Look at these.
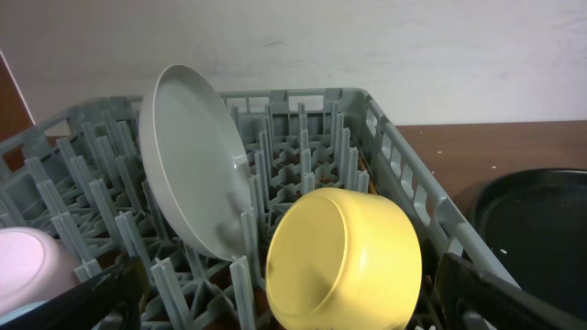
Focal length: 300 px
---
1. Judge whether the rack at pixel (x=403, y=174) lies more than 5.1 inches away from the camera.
yes
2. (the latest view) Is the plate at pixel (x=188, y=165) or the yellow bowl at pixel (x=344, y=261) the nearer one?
the yellow bowl
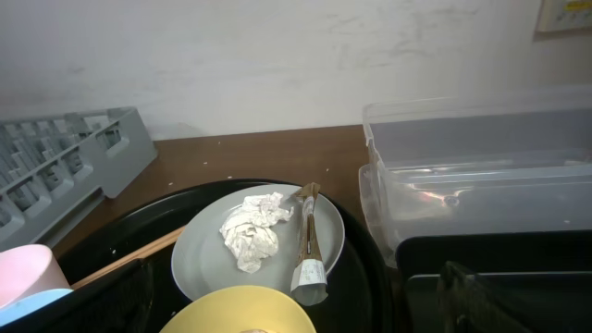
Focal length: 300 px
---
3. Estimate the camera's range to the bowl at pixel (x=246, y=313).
9 inches
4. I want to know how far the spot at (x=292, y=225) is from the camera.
14 inches
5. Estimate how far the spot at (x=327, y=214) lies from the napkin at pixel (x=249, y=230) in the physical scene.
4 inches
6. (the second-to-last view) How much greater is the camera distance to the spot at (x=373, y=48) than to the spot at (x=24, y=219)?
8 inches
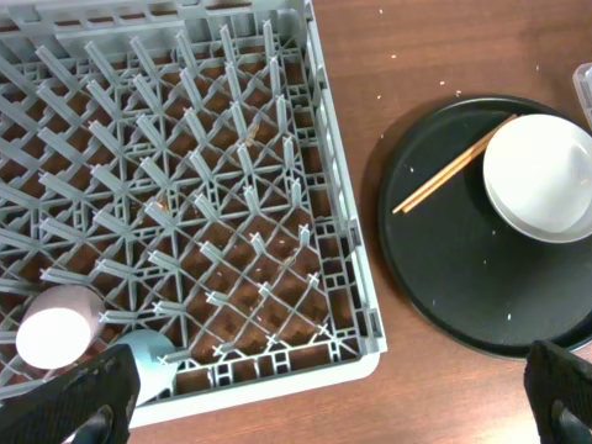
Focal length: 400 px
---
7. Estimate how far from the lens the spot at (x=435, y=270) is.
20 inches
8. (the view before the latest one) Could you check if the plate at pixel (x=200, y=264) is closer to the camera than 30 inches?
yes
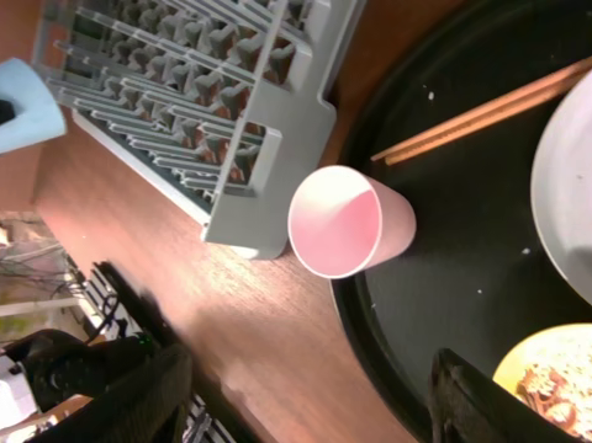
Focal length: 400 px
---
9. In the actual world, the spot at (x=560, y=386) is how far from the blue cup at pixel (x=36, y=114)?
18 inches
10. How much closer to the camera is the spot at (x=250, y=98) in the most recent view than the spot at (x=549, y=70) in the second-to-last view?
11 inches
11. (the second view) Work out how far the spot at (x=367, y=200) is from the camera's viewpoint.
15 inches
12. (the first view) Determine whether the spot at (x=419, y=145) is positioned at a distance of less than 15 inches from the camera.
no
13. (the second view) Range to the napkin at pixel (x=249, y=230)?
13 inches
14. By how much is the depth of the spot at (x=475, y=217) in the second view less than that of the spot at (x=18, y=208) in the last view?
25 inches
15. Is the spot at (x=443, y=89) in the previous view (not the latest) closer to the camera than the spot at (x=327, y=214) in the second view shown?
no
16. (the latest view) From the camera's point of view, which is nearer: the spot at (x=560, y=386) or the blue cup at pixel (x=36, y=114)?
the spot at (x=560, y=386)
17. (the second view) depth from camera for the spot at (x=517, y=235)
10 inches
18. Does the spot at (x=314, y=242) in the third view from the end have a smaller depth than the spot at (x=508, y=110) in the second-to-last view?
yes
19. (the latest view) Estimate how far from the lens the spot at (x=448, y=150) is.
12 inches
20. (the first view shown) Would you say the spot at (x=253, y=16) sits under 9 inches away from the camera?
no
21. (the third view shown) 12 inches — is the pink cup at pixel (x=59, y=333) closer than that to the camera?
no
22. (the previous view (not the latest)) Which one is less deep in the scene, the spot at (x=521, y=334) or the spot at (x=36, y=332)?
the spot at (x=36, y=332)
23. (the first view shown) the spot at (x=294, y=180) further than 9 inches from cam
yes
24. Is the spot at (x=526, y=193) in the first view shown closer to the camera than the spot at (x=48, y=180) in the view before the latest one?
yes
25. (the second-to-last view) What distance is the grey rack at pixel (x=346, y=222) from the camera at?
17 inches
